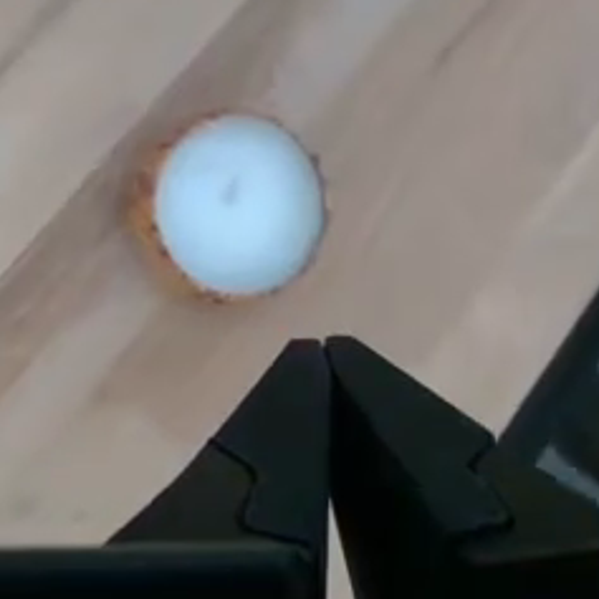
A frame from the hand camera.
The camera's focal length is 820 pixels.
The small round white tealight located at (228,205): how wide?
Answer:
The small round white tealight located at (228,205): about 6 centimeters.
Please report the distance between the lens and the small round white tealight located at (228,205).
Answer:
It's roughly 25 centimeters from the lens.
